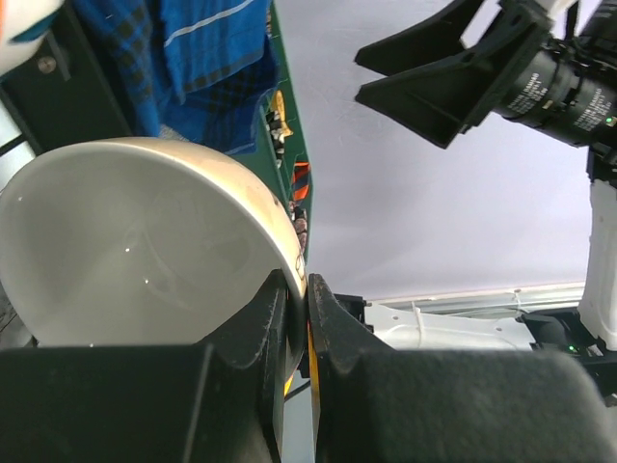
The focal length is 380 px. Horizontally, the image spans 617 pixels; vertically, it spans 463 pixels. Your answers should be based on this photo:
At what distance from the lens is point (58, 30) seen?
0.151 m

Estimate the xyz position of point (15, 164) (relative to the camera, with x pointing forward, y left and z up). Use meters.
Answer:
(0.187, 0.143, 0.035)

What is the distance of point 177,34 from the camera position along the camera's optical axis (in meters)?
0.204

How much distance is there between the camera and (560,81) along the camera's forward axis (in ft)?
0.919

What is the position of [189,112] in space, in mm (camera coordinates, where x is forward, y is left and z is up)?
(313, 93, 102)

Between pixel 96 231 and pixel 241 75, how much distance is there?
19.9cm

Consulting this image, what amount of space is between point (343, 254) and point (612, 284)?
1.496ft

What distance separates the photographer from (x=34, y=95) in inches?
6.64

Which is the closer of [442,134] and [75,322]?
[75,322]

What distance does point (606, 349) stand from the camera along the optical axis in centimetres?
40.0

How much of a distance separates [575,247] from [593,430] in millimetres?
853

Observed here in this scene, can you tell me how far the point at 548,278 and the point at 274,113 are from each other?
26.53 inches

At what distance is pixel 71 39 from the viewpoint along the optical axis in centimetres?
15.3

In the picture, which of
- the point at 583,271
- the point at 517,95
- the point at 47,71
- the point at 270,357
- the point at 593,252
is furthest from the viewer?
the point at 583,271

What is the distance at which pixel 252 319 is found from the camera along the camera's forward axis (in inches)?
3.72

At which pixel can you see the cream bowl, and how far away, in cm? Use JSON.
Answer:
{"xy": [146, 242], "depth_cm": 16.6}

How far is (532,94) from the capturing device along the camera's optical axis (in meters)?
0.285

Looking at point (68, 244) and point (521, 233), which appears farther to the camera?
point (521, 233)
